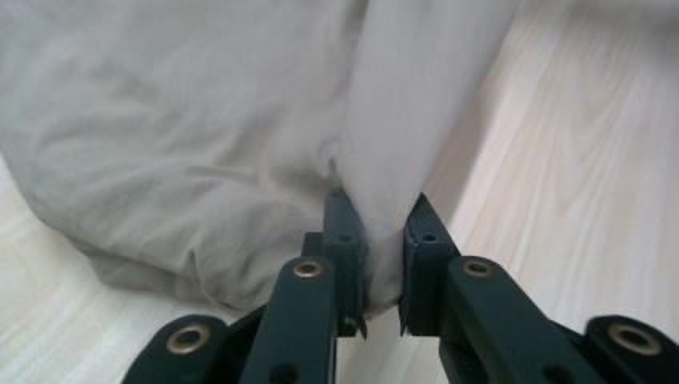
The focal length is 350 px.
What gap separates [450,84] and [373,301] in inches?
2.98

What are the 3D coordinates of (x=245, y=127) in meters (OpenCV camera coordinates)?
(-0.045, -0.031, 0.166)

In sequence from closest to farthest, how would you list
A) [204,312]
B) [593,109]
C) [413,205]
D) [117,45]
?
[413,205] < [204,312] < [117,45] < [593,109]

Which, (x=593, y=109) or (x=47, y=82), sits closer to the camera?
(x=47, y=82)

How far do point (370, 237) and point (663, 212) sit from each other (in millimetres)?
194

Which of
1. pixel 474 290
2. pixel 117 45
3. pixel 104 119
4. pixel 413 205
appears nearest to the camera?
pixel 474 290

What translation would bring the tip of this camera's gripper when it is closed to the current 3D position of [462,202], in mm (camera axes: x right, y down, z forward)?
(52, -2, 62)

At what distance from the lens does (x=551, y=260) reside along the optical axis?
0.17 meters

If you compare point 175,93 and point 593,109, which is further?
point 593,109

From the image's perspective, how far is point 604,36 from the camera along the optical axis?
0.28m

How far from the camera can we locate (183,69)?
0.19 m

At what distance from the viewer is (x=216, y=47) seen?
197 mm

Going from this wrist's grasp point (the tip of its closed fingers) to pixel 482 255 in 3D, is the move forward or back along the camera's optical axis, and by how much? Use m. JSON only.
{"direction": "forward", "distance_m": 0.048}

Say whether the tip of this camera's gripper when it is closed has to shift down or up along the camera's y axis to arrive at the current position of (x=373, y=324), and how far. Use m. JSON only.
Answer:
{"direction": "down", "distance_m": 0.045}

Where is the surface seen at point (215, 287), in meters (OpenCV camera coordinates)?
(-0.037, 0.028, 0.103)

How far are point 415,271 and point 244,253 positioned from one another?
0.05 metres

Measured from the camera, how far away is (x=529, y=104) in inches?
8.68

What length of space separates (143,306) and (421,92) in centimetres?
11.9

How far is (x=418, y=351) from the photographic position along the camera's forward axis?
136 millimetres

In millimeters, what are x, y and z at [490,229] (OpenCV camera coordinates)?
(74, 18, 169)

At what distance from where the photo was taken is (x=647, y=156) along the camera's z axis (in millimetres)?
209

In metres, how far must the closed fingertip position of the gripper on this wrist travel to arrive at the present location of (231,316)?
0.06

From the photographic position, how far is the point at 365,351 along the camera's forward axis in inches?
5.25

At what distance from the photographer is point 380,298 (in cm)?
8.7

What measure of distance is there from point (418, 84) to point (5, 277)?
0.17 metres

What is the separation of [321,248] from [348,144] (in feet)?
0.14

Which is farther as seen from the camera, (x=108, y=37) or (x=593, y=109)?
(x=593, y=109)
